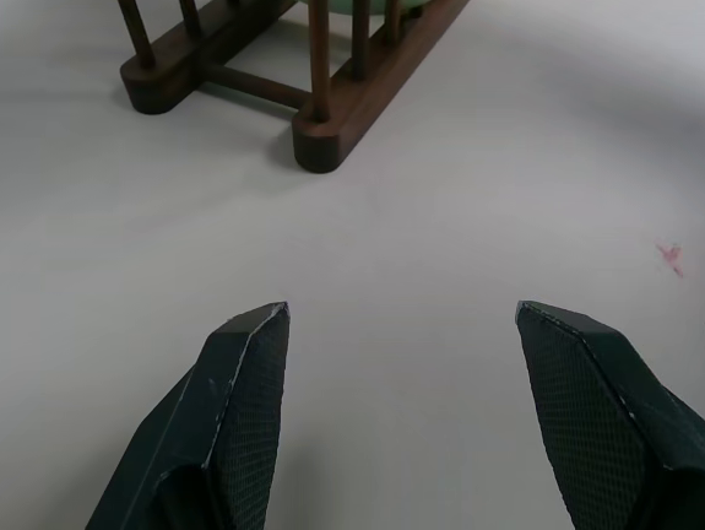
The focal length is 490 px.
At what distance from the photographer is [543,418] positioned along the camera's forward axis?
92 millimetres

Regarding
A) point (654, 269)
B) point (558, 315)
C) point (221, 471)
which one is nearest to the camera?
point (221, 471)

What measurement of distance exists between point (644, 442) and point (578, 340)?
2.0cm

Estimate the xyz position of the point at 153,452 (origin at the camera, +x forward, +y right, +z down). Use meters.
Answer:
(0.061, -0.025, 0.024)

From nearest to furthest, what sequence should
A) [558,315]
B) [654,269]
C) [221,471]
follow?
[221,471], [558,315], [654,269]

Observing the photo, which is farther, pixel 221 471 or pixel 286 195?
pixel 286 195

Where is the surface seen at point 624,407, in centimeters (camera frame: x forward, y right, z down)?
(6.3, 3.7, 1.9)

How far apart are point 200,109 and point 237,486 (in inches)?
9.26

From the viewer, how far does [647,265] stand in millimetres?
198

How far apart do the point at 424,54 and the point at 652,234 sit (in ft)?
0.552

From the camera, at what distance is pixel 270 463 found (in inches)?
3.21

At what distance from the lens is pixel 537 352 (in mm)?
95

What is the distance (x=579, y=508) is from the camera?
0.075 meters

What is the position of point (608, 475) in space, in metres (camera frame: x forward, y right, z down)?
(0.066, 0.036, 0.030)

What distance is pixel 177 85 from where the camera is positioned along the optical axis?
0.842ft

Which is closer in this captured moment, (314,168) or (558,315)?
(558,315)

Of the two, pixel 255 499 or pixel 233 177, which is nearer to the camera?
pixel 255 499

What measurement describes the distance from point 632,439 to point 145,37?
0.265 meters

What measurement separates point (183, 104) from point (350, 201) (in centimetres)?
11.7

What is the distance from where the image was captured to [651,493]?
58 millimetres

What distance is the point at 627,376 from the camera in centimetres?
6.8

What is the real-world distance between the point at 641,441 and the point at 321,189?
18.1 centimetres

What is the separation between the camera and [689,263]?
0.199 meters
